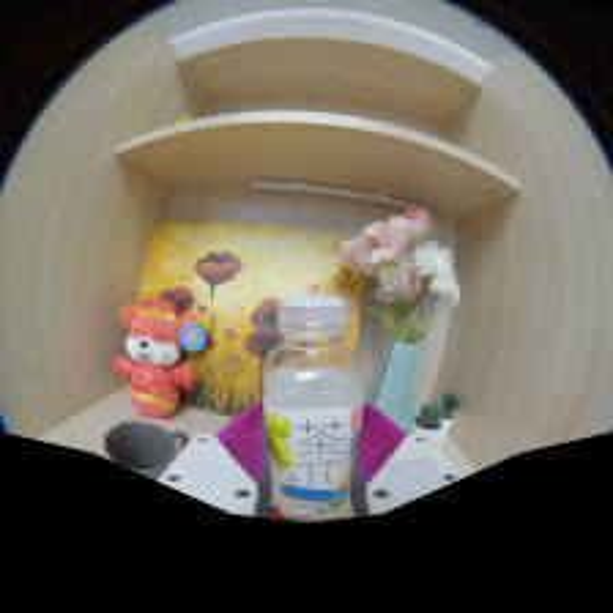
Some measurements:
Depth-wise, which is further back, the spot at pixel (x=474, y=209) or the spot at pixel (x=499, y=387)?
the spot at pixel (x=474, y=209)
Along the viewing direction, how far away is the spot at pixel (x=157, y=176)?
16.4 inches
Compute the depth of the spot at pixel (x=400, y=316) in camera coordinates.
15.0 inches
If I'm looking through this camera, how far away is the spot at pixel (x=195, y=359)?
17.2 inches
